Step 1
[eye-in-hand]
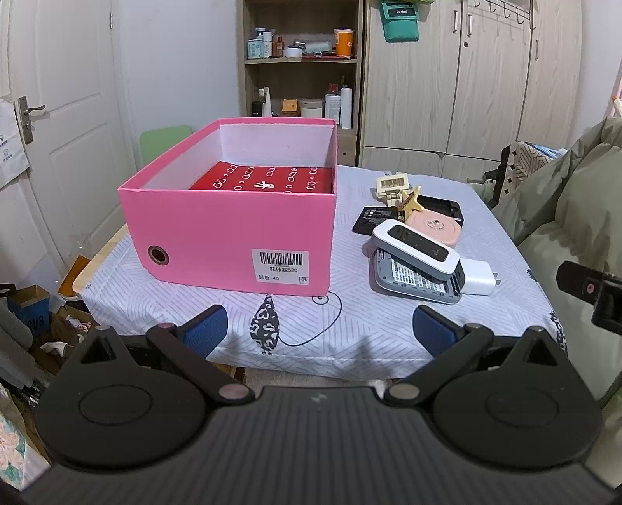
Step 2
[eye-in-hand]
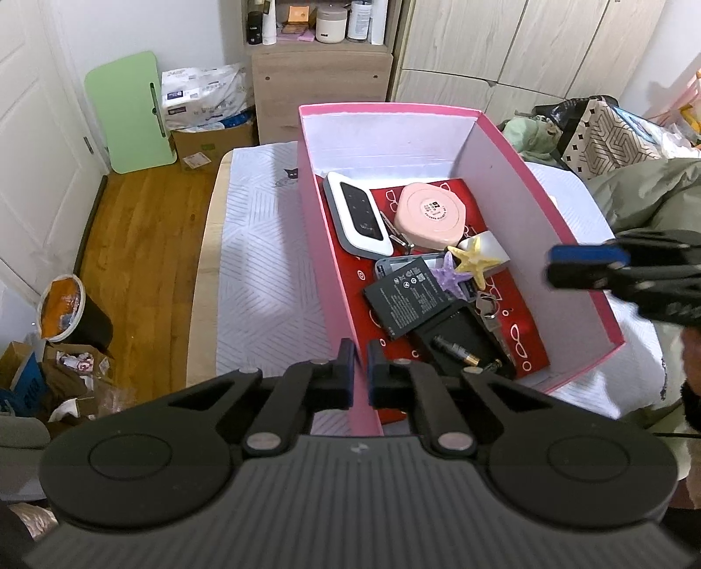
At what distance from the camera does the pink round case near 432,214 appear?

roughly 32.8 centimeters

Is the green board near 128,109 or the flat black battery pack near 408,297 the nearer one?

the flat black battery pack

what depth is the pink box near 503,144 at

roughly 30.5 centimeters

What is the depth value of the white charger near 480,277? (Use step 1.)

roughly 27.8 centimeters

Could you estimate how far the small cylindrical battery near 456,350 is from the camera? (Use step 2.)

roughly 25.6 centimeters

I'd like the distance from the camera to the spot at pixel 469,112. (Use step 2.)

roughly 32.6 centimeters

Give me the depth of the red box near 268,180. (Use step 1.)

roughly 44.8 centimeters

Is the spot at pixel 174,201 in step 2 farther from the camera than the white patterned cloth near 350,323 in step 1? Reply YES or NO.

YES

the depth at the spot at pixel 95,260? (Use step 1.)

roughly 31.9 centimeters

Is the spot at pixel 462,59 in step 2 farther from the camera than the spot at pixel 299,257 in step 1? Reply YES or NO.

YES

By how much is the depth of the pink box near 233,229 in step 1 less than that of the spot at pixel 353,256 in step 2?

5.5 centimeters

